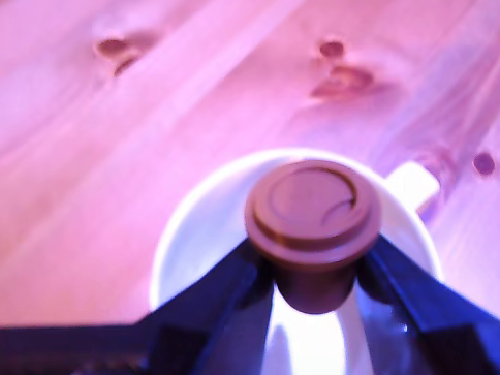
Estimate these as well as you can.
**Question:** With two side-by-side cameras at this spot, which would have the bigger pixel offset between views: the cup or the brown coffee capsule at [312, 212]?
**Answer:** the brown coffee capsule

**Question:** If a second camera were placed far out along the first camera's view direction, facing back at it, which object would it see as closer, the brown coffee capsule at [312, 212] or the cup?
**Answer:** the cup

